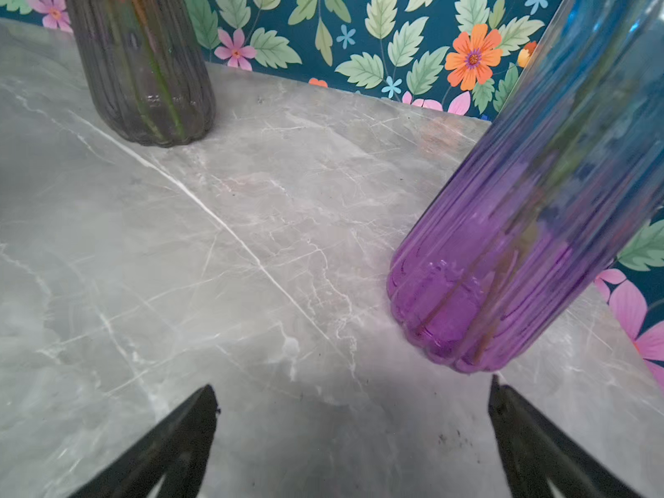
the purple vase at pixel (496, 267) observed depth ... 5.3 inches
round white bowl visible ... 0
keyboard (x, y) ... No keyboard in this image
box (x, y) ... Not in this picture
